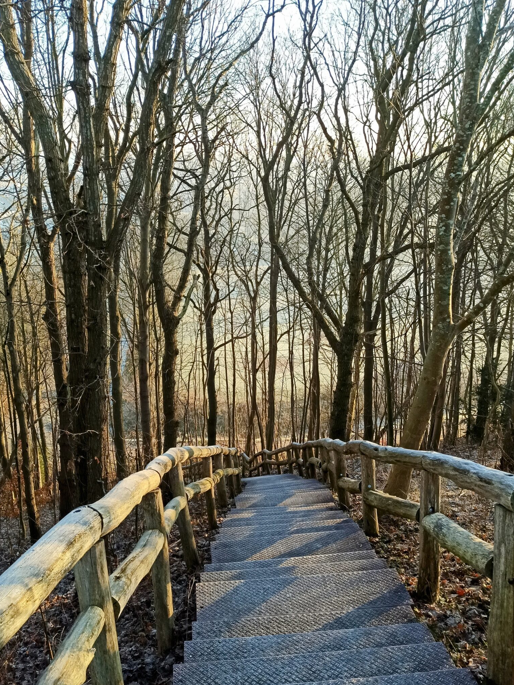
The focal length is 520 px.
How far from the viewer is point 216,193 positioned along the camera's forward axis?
1575cm

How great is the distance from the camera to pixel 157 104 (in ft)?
24.2

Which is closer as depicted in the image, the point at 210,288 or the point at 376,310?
the point at 376,310

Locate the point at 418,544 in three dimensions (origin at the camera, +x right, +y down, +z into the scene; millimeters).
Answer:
(1697, 2124, 5425)

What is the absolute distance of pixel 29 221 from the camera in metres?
6.36

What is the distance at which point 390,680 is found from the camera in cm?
254

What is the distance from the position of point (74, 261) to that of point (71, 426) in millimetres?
2136

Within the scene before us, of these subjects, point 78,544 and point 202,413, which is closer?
point 78,544

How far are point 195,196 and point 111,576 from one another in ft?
36.8

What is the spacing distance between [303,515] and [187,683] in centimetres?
415

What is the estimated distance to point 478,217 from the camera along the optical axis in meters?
12.8

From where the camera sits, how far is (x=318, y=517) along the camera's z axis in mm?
6439

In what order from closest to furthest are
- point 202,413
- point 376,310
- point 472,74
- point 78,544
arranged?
1. point 78,544
2. point 472,74
3. point 376,310
4. point 202,413

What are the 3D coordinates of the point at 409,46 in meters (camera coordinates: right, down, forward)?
(2.62, -5.09, 9.26)

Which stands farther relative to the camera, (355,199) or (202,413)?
(202,413)

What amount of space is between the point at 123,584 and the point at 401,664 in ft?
5.13

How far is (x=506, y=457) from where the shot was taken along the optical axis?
274 inches

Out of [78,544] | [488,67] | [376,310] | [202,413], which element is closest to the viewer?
[78,544]

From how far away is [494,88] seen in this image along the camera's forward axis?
20.9 feet

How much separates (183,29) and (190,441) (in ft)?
69.5

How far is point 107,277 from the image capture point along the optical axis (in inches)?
248

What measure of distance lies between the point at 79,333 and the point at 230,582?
4.08 m

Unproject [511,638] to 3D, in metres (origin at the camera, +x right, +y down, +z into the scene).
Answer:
(1.25, 1.46, 2.53)
